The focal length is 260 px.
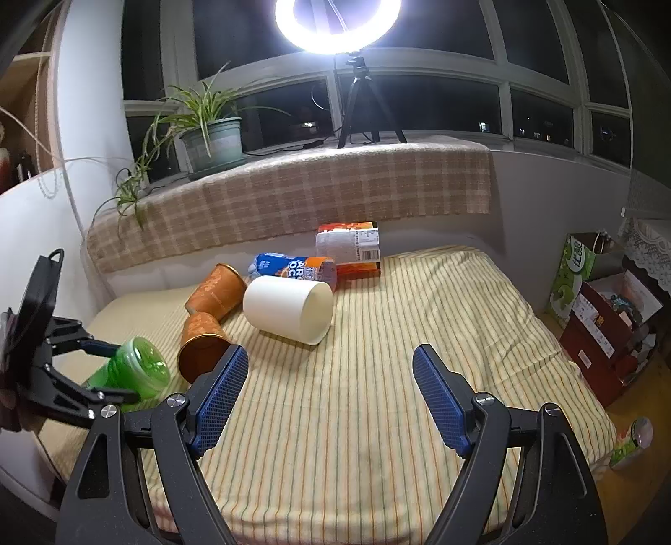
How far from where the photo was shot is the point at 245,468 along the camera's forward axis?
17.4cm

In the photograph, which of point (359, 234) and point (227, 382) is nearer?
point (227, 382)

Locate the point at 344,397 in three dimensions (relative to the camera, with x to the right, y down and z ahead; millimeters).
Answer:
(13, 116, 234)

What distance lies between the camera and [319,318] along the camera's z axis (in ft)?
0.975

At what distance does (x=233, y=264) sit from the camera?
0.487m

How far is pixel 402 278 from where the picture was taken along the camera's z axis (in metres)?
0.381

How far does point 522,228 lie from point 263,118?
1.116m

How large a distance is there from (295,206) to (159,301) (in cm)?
34.0

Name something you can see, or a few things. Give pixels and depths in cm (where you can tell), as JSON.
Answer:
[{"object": "striped table", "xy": [420, 336], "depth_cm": 28.2}, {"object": "orange-white bag", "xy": [350, 247], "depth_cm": 37.2}, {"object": "potted plant", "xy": [210, 138]}, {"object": "plaid-covered ledge", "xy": [294, 201], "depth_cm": 42.2}, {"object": "blue bottle", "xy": [294, 266], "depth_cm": 35.1}]

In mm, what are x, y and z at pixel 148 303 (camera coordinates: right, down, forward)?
(-384, 53, 443)

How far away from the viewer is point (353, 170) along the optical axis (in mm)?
396

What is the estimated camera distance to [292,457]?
18.3 centimetres

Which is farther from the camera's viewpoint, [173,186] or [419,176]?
[173,186]

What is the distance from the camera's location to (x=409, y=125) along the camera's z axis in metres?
1.016

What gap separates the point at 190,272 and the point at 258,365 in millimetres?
328

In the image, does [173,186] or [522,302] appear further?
[173,186]

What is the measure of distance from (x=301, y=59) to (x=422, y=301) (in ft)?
3.651

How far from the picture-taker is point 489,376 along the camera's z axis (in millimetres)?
212
